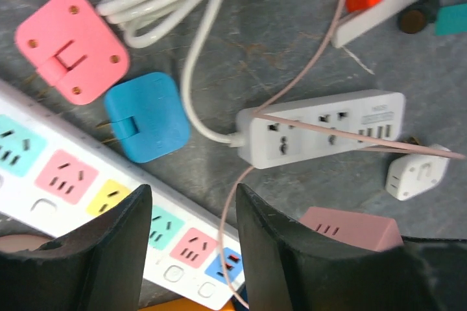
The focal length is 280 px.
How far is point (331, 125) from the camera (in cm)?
25.0
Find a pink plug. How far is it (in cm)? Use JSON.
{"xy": [72, 48], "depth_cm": 19.4}
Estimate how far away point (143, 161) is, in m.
0.230
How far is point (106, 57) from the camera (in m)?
0.201
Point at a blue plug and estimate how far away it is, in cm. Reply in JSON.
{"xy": [147, 116], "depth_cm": 22.1}
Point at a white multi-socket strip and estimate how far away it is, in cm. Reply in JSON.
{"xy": [307, 144], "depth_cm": 25.0}
